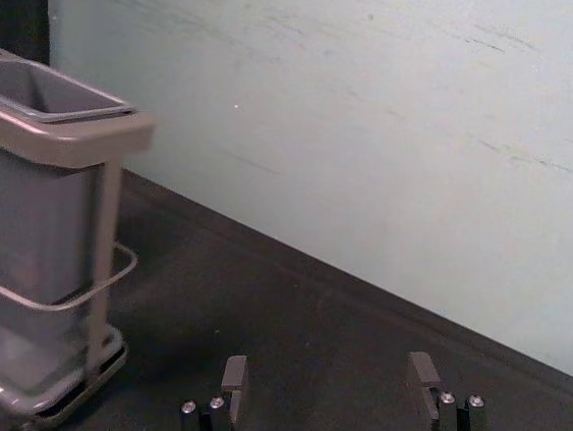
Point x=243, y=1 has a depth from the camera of 66 centimetres.
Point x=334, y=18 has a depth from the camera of 63 centimetres.
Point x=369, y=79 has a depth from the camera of 64 centimetres.
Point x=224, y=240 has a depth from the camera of 41 centimetres.
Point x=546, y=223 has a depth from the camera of 63 centimetres.
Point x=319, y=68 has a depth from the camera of 66 centimetres.
